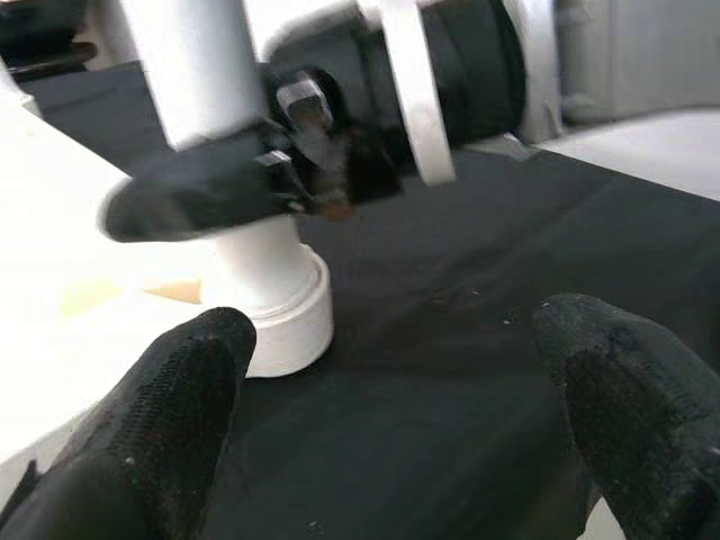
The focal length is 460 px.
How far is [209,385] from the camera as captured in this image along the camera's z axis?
0.257 ft

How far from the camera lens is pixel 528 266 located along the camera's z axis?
11.79 inches

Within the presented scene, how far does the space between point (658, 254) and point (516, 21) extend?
0.796 feet

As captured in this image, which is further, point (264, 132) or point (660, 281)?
point (660, 281)

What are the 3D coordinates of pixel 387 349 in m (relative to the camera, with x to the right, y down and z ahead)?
(0.013, 0.042, 0.244)

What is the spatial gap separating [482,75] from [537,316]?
0.07 m

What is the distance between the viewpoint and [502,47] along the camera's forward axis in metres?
0.12

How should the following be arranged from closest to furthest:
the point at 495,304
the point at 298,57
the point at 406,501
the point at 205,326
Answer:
the point at 205,326
the point at 298,57
the point at 406,501
the point at 495,304

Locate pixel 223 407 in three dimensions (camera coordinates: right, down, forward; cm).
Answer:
(-2.5, 2.5, 8.3)

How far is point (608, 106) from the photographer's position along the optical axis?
0.13 metres

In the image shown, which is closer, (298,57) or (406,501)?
(298,57)

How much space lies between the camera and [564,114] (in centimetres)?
13.4

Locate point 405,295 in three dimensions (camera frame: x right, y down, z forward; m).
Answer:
(0.026, 0.016, 0.280)

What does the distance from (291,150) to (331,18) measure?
0.04 metres

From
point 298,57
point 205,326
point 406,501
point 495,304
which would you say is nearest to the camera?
point 205,326

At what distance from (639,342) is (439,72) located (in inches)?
3.48

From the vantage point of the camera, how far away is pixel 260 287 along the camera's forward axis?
20.7 cm

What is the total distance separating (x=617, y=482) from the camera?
72 mm

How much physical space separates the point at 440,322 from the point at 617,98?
0.16 meters

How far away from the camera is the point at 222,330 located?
0.09m

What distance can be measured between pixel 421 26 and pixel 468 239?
214 millimetres

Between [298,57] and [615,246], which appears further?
[615,246]

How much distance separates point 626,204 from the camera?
13.98 inches
